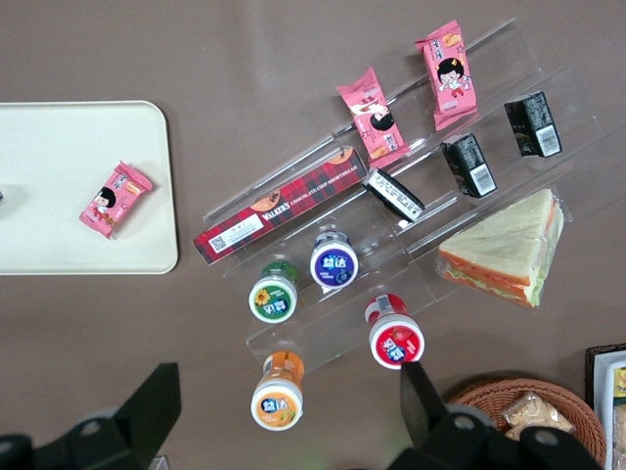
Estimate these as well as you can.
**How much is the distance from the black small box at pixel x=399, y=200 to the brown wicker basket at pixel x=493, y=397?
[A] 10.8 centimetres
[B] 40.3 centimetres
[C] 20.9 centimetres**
B

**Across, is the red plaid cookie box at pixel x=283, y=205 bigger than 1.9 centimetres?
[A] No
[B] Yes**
B

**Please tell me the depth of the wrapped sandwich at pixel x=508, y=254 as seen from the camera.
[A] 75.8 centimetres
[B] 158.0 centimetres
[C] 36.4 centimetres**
C

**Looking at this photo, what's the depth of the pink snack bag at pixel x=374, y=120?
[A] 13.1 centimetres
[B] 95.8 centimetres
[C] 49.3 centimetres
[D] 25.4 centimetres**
C

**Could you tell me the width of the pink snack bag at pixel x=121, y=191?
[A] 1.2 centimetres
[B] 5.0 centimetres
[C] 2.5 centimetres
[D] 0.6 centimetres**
B

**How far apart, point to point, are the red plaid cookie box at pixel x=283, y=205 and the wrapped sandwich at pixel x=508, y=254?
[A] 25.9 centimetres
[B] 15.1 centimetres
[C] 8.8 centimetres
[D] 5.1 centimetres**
A

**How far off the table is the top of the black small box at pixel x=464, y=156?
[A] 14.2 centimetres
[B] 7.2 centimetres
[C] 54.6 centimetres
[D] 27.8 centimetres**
A

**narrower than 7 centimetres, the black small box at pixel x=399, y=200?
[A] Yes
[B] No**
A

